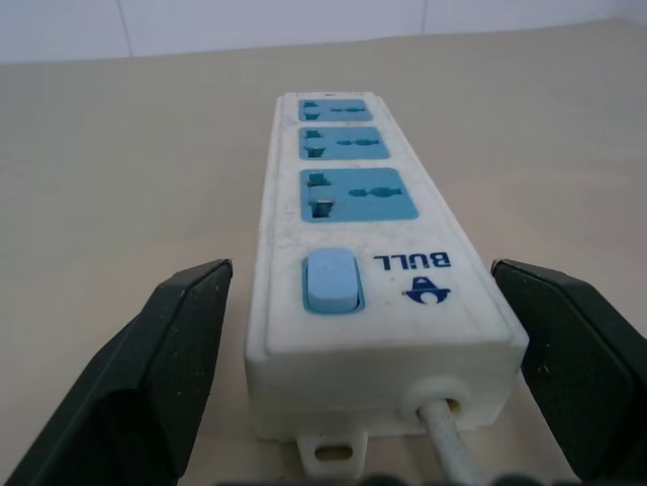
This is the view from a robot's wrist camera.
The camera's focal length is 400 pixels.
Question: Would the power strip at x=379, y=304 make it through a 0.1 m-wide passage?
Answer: yes

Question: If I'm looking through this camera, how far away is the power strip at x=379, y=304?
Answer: 8.1 cm

